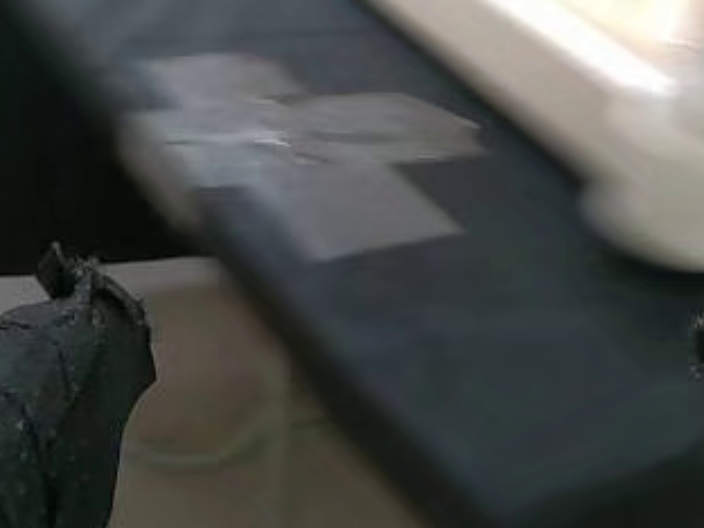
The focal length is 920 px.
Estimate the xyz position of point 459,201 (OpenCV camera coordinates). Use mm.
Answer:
(34, -20, 291)

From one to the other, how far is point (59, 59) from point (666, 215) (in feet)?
0.813

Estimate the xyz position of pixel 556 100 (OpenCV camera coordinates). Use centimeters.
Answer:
(7.5, -6.0, 33.1)

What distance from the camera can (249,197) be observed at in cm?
27.4

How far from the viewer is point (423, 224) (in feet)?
0.901

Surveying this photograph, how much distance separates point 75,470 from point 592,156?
26.0 centimetres

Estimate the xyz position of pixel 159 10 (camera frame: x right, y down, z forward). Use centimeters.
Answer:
(-8.3, -10.9, 39.0)

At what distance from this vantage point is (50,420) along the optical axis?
80 mm

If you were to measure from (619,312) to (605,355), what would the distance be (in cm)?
2.2

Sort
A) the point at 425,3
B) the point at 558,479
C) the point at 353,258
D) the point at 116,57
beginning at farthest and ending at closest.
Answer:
the point at 425,3
the point at 116,57
the point at 353,258
the point at 558,479

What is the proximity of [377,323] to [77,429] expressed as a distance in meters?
0.148

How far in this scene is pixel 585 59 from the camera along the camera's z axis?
319mm

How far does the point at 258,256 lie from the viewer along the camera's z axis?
0.838 feet

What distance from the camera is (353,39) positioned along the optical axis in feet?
1.302

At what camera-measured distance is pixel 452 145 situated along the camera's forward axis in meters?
0.323

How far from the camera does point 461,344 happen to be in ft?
0.749

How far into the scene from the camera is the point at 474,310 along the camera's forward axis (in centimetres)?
24.1

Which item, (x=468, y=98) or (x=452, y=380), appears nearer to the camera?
(x=452, y=380)

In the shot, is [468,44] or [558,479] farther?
[468,44]

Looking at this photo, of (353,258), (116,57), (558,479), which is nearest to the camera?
(558,479)

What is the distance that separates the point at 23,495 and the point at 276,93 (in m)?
0.274

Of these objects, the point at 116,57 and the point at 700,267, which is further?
the point at 116,57

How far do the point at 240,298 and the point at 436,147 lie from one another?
0.310ft
